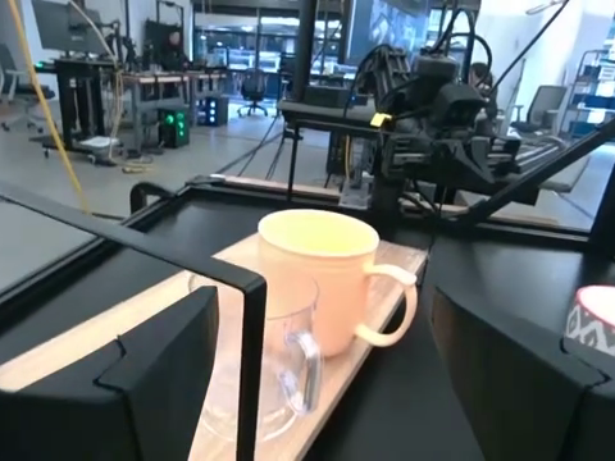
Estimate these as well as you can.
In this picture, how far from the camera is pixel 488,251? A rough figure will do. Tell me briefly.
Maybe 656 mm.

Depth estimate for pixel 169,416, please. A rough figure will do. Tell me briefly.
Close to 72 mm.

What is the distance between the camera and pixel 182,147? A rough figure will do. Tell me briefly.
4822 mm or so.

